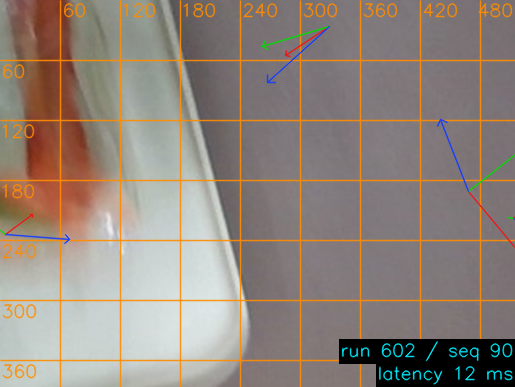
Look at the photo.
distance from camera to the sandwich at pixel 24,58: 10.0 inches
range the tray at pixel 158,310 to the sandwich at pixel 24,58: 5.3 inches
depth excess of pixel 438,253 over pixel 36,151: 3.6 inches
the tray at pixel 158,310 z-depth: 13.3 inches
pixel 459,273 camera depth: 13.7 inches
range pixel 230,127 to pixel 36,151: 3.8 inches
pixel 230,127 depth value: 12.7 inches
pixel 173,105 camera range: 12.5 inches
